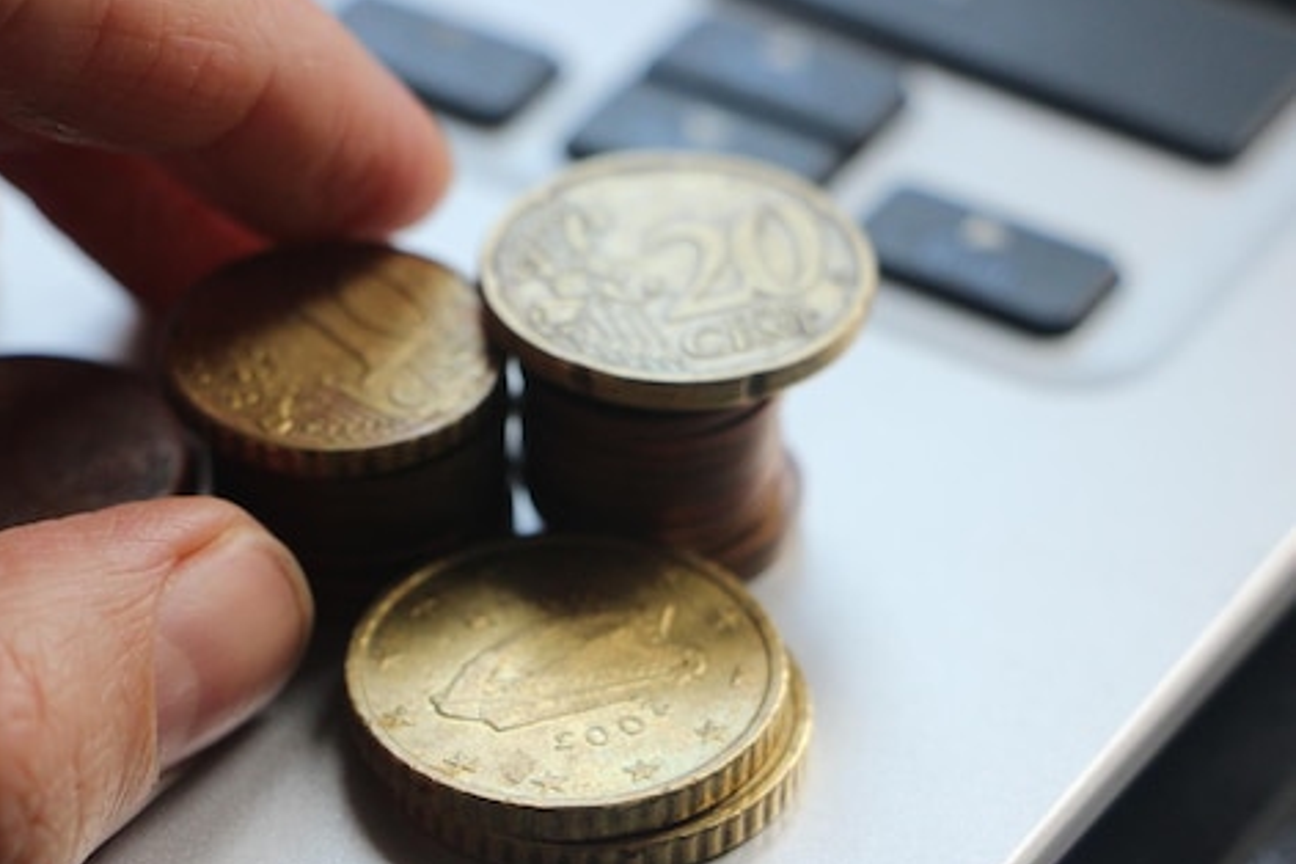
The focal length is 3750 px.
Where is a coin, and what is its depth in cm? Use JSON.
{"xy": [565, 686], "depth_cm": 20.3}
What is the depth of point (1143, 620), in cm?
21.1
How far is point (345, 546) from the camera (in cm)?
21.4
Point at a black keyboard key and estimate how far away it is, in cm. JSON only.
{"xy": [697, 133], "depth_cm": 24.8}
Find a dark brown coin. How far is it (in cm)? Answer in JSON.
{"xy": [1, 455], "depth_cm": 21.8}
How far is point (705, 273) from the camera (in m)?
0.218
